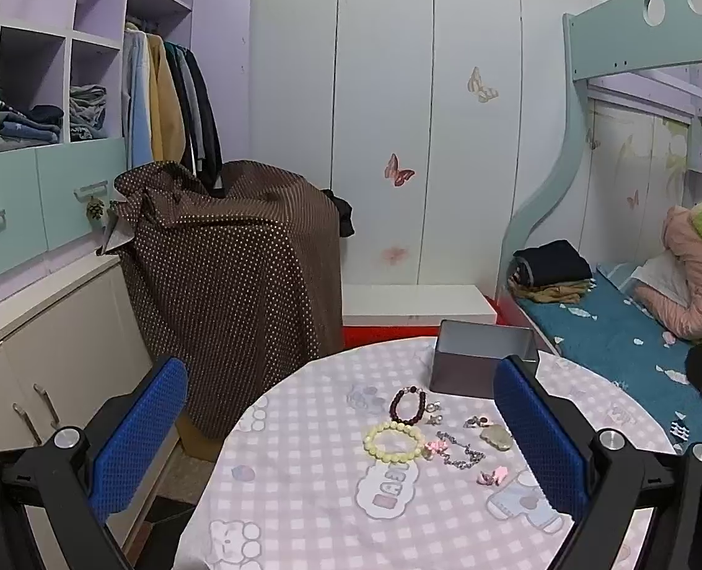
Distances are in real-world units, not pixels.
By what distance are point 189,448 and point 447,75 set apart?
5.619 feet

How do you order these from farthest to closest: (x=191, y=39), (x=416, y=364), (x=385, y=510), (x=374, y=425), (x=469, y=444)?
(x=191, y=39) > (x=416, y=364) > (x=374, y=425) > (x=469, y=444) > (x=385, y=510)

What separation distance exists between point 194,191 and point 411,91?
920mm

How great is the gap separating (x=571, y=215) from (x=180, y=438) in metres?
1.849

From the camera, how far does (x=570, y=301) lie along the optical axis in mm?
1360

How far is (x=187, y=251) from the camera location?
85.0 centimetres

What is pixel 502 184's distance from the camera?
4.912ft

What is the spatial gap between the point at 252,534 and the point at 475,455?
0.252m

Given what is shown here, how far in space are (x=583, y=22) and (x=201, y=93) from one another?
1568mm

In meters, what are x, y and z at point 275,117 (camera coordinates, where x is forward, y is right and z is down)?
(1.412, -0.306, -0.674)

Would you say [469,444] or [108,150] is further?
[108,150]

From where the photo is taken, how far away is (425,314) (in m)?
1.398

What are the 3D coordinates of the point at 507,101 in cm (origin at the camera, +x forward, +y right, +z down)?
(136.1, 66.5, -75.3)

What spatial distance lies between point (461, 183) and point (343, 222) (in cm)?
53.2

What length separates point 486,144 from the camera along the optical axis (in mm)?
1437

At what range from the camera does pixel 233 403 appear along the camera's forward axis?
0.983 m

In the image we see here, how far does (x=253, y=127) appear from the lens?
4.669 ft

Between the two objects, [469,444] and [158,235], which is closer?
[469,444]

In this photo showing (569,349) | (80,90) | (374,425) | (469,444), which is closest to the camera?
(469,444)

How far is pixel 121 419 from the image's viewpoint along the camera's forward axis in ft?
0.244

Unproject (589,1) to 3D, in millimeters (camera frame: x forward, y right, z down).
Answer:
(1132, 1140, -1281)

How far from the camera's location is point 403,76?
1.345 metres
